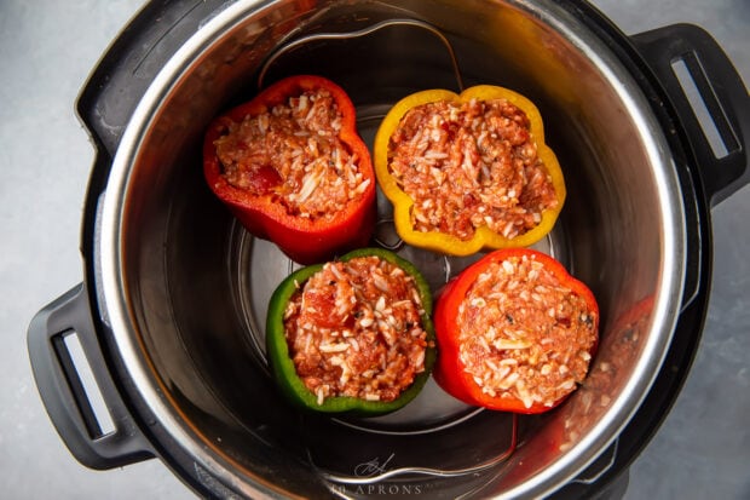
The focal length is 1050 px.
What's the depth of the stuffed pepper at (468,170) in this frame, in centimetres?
about 43.6 centimetres

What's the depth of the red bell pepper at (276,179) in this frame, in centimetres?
about 44.2 centimetres

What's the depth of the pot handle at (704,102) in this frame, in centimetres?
about 41.5 centimetres

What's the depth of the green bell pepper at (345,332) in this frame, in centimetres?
about 42.6 centimetres

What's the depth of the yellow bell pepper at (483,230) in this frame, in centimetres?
about 44.4 centimetres

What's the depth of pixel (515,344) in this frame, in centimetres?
about 41.8 centimetres

